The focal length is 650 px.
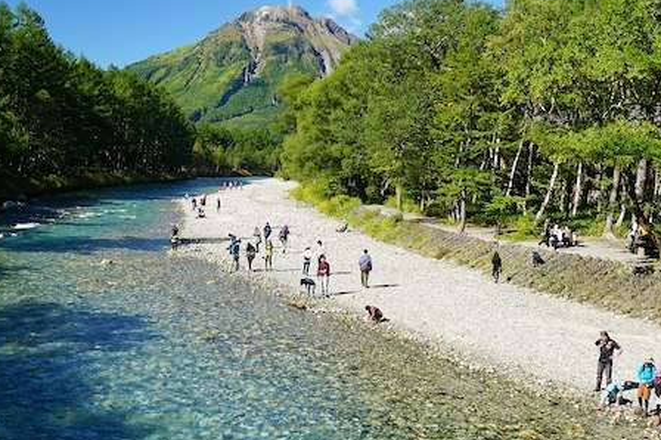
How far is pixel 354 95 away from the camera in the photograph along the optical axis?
7998 cm

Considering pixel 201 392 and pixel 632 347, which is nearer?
pixel 201 392

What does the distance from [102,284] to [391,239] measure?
26.1 m

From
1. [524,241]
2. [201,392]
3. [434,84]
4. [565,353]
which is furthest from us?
[434,84]

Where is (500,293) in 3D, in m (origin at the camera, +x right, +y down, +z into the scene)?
(8.94, 3.93, 35.29)

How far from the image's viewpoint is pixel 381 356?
987 inches

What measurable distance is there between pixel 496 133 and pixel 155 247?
1089 inches

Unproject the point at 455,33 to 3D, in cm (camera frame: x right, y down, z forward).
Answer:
(1102, -1676, 6070)

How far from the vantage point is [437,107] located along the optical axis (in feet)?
180

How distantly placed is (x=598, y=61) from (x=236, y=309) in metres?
21.7

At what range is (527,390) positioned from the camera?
2189cm

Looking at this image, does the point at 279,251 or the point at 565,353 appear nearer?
the point at 565,353

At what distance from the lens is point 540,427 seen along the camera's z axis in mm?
18776

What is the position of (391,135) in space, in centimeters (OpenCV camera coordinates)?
(510, -723, 5684)

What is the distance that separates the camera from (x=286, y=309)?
32008 mm

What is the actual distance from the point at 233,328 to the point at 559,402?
13.4 m

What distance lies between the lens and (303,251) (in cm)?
4941

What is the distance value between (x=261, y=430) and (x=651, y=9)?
27381mm

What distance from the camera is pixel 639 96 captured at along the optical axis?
1417 inches

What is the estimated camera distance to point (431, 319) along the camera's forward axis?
99.6 ft

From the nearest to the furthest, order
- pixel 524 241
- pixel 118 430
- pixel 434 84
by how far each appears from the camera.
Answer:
1. pixel 118 430
2. pixel 524 241
3. pixel 434 84

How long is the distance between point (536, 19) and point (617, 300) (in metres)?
20.6
